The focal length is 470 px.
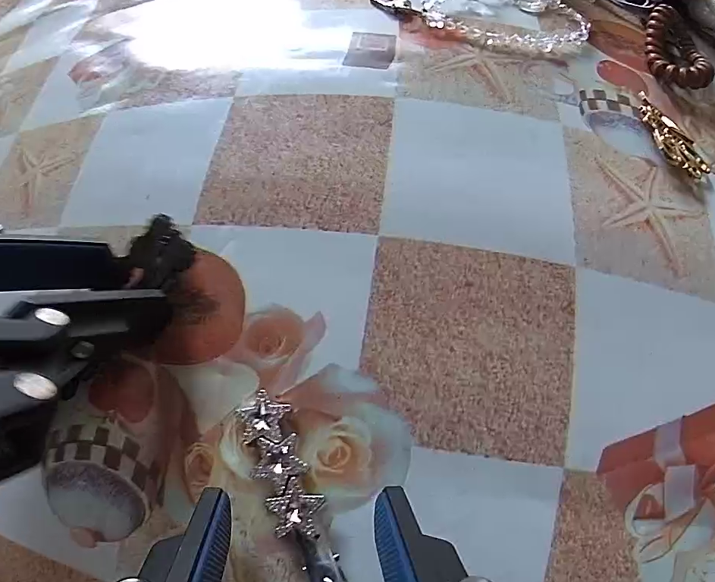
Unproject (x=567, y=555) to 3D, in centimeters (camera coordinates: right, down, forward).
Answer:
(6.6, 7.4, 11.3)

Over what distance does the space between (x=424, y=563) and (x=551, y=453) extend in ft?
0.213

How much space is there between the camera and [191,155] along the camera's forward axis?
0.570 feet

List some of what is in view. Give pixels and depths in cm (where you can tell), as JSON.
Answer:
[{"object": "black clip", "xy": [160, 253], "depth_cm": 14.7}, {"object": "silver star hair clip", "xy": [285, 473], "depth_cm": 12.7}, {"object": "clear bead bracelet", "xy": [503, 21]}, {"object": "brown coil hair tie", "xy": [675, 48]}]

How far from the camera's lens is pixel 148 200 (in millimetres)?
168

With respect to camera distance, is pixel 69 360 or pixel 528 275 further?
pixel 528 275

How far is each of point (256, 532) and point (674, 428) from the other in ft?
0.457

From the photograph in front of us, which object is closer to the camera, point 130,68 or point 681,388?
point 681,388

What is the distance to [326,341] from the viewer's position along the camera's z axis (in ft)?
0.465

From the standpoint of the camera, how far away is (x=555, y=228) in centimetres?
15.2

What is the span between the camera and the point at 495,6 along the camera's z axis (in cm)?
19.9

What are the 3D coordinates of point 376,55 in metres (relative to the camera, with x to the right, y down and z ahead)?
(0.011, -0.105, 0.187)

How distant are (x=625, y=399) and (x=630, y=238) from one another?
0.191 ft

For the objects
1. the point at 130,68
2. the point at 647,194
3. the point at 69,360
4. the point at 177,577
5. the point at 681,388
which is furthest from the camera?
the point at 130,68

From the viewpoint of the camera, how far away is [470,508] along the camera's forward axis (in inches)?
4.74

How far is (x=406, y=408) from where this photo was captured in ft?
0.435

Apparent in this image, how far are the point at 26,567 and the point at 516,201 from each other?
0.731 ft

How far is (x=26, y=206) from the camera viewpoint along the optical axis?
6.97 inches
